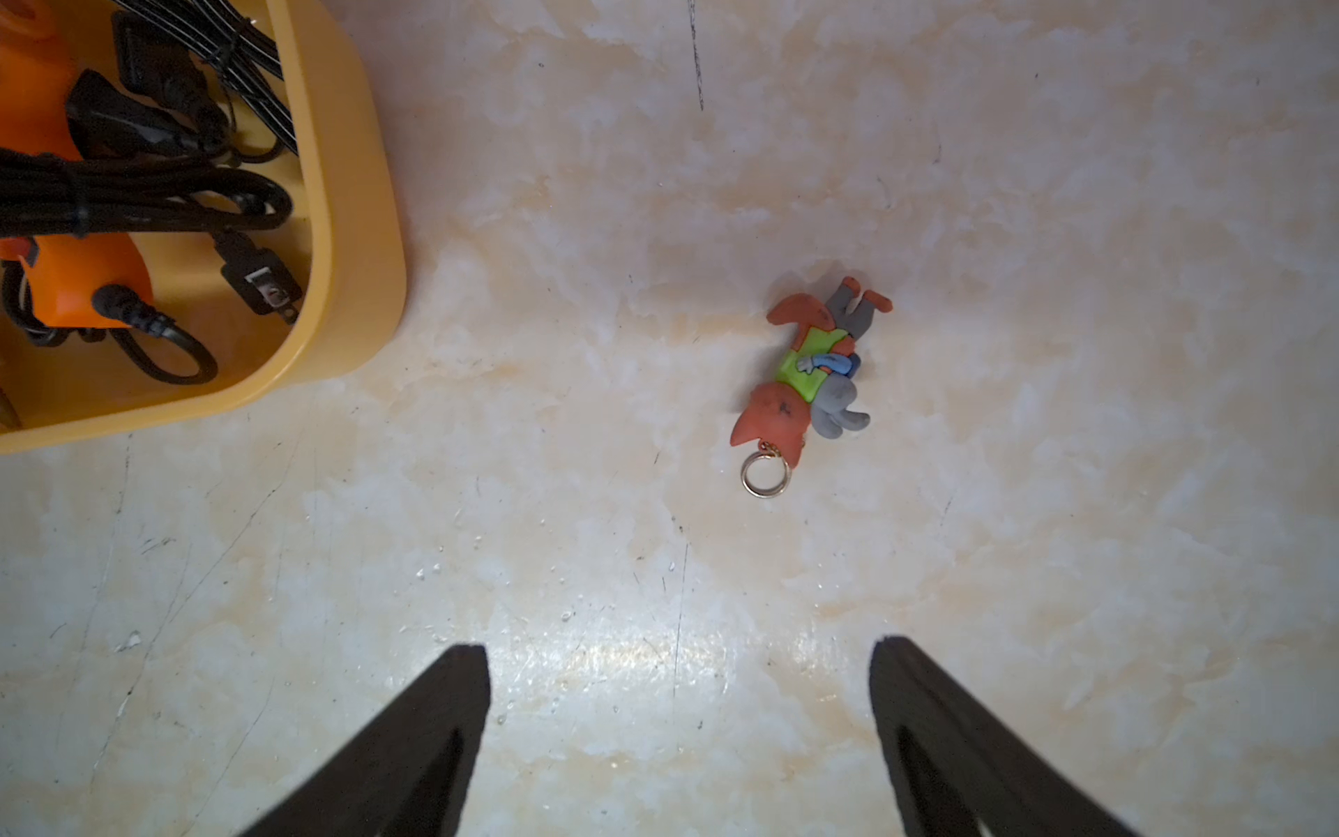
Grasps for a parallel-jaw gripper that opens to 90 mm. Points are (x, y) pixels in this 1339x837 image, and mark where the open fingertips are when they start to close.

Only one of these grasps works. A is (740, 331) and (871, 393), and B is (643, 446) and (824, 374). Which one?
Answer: A

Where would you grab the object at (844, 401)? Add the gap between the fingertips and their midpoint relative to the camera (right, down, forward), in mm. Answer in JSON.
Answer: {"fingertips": [[773, 471], [844, 262]], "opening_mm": 90, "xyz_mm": [60, -18, 207]}

